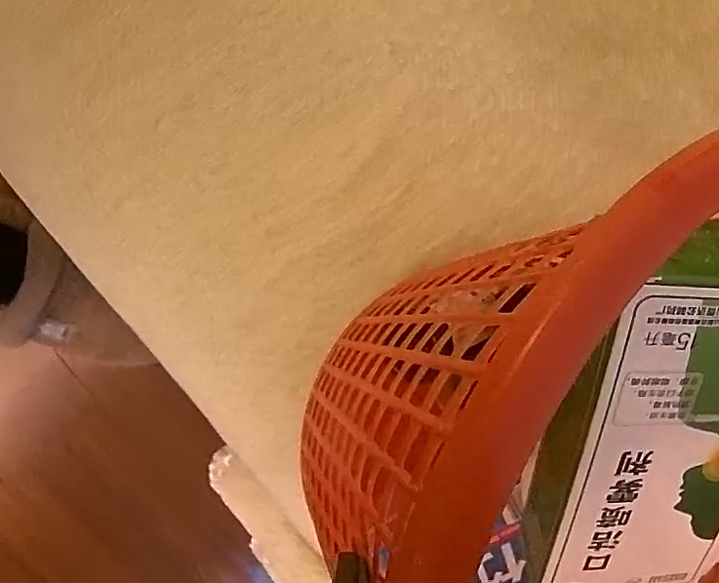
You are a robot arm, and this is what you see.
Is point (x=341, y=69) at less than 60 cm from the camera? Return a boolean.
True
Tell me the distance between the camera and point (x=202, y=369). (Unit: cm)
Around 30.3 cm
closest to cam between point (x=569, y=310) and point (x=209, y=358)?
Point (x=569, y=310)
Which is closer to where the photo was taken from, point (x=389, y=75) or point (x=574, y=329)?
Point (x=574, y=329)
